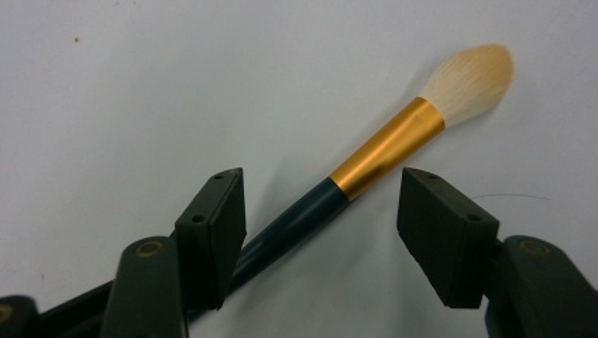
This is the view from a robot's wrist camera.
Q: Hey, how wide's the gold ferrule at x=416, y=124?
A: 1.5 cm
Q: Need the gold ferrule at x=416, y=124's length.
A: 4.7 cm
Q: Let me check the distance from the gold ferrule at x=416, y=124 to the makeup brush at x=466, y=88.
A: 2.2 cm
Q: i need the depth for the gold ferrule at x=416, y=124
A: 11.6 cm
